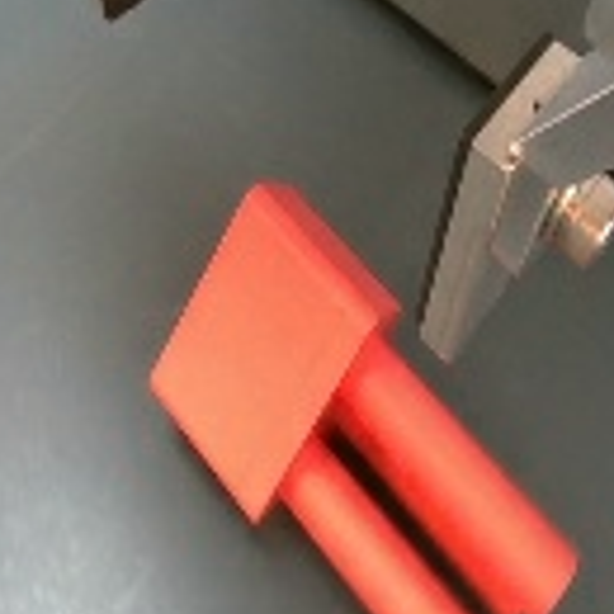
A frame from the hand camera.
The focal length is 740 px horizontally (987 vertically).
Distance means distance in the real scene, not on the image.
* **the point at column 139, row 196–the point at column 446, row 101 distance:** 119 mm
* **sensor-to-point at column 564, row 427 distance:** 233 mm
* **sensor-to-point at column 403, row 550 distance:** 186 mm
* **the point at column 446, row 101 z distance from camera:** 283 mm
* **the point at column 375, row 559 or the point at column 139, row 196 nearer camera:** the point at column 375, row 559
* **est. distance the point at column 403, row 550 to the point at column 30, row 63:** 190 mm
* **distance camera to the point at column 314, row 181:** 260 mm
